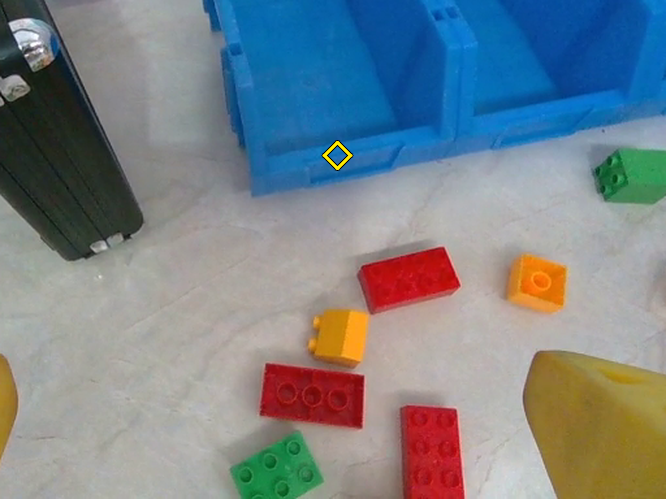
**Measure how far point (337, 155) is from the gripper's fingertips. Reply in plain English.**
The gap between the jaw tips and point (337, 155) is about 0.282 m.

